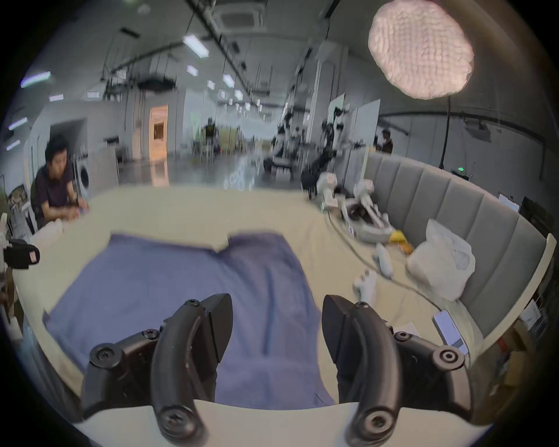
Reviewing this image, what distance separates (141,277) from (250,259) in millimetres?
302

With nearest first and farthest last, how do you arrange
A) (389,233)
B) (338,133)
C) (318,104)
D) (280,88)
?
(389,233) → (338,133) → (318,104) → (280,88)

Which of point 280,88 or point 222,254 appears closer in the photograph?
point 222,254

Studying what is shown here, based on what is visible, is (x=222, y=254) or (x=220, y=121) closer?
(x=222, y=254)

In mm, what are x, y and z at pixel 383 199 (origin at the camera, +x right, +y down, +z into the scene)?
(578, -136, 804)

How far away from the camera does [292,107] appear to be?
19.156ft

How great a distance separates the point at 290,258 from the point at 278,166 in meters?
3.591

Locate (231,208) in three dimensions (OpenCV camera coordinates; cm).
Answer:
(-22.1, -7.0, 72.6)

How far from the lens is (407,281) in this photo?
40.5cm

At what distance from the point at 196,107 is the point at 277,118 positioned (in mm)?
3470

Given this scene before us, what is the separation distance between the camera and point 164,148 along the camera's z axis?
209.69 inches

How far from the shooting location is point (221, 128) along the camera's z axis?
5.896 metres

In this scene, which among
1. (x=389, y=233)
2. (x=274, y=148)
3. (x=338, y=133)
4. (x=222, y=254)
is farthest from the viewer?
(x=274, y=148)

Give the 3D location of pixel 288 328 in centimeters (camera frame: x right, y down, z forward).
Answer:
(1.7, 20.3, 28.0)

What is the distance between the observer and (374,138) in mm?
2059

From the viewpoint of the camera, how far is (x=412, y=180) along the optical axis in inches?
22.90

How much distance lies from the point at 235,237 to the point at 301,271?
0.207 m

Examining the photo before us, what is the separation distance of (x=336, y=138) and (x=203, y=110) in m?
6.109

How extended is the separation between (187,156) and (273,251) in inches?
267.46

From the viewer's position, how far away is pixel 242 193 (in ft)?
3.041

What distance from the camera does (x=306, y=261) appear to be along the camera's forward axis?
465mm

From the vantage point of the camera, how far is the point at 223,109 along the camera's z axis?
5.591 meters

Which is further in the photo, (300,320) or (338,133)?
(338,133)
